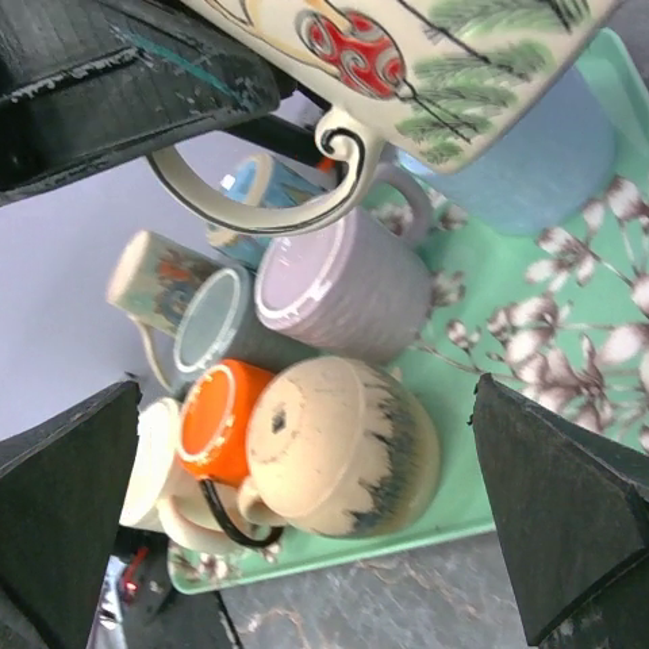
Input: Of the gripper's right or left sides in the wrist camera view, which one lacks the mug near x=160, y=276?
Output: right
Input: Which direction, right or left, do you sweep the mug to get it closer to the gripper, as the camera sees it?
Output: right
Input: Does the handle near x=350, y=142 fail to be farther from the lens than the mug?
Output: yes
